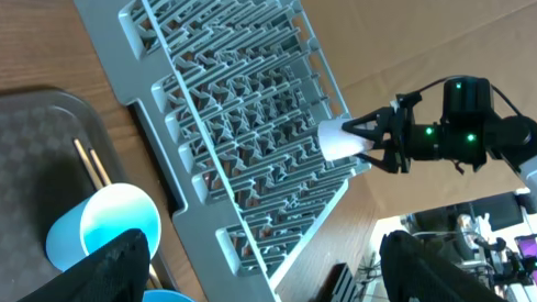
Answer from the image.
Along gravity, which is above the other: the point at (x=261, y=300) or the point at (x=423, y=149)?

The point at (x=423, y=149) is higher.

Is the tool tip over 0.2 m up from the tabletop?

yes

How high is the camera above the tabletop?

The camera is at 0.375 m.

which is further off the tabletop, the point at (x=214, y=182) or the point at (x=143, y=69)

The point at (x=214, y=182) is higher.

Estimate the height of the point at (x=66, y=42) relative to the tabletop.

It's 0.000 m up.

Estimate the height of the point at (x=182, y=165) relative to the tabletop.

It's 0.055 m up.

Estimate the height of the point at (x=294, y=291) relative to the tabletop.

It's 0.000 m up.

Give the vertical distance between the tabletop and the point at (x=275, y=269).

It's 0.031 m up.

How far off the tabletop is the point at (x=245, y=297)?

Its height is 0.060 m.

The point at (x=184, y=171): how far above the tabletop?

Its height is 0.055 m.

